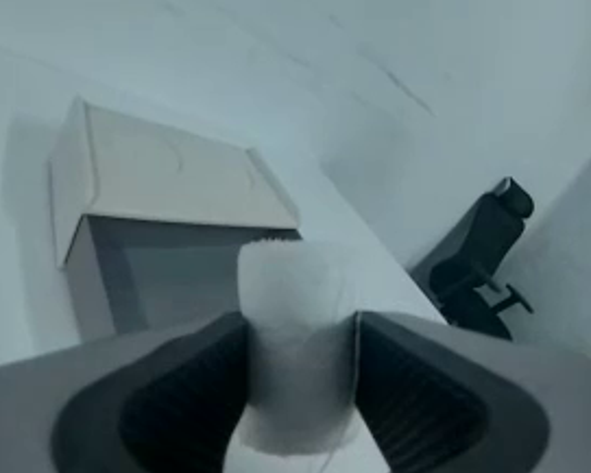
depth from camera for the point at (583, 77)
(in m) 1.36 m
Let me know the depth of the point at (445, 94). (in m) 0.85 m
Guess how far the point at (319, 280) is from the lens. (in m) 0.10 m
